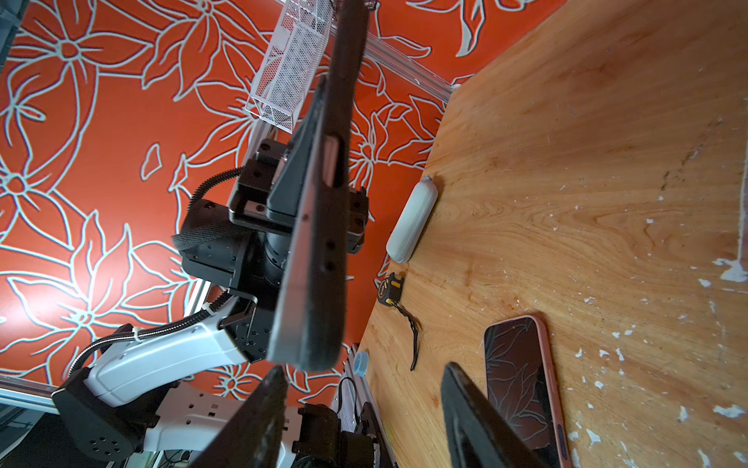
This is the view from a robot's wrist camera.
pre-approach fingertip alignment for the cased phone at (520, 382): 5.8 in to the right; 5.9 in down
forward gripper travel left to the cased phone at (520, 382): 4.1 in
